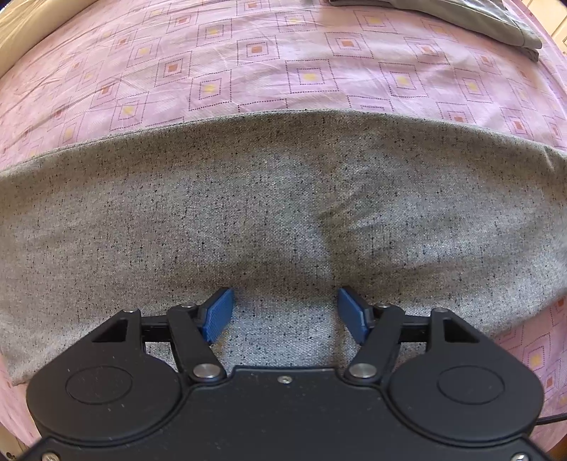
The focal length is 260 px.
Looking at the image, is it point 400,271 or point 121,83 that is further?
point 121,83

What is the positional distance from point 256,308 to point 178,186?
0.315 ft

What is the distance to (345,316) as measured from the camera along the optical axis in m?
0.12

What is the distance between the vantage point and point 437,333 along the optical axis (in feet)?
0.23

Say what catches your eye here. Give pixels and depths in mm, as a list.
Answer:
- pink patterned bedsheet [248,64]: 191 mm

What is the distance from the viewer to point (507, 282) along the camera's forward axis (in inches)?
5.55

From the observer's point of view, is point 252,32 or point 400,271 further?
point 252,32

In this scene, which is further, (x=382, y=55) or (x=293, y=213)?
(x=382, y=55)

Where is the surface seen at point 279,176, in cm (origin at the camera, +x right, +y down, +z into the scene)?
(-0.4, -3.5, 16.3)

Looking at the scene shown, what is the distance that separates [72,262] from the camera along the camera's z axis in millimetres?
163

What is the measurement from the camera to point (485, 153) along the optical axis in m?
0.15

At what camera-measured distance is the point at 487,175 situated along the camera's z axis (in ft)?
0.52

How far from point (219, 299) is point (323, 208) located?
82 mm

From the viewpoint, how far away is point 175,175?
17.0 cm

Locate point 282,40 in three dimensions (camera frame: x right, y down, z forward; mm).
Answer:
(-3, -175, 195)

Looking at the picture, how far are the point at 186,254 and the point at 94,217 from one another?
0.09 meters

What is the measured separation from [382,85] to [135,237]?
223 millimetres

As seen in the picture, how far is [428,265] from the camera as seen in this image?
0.486ft
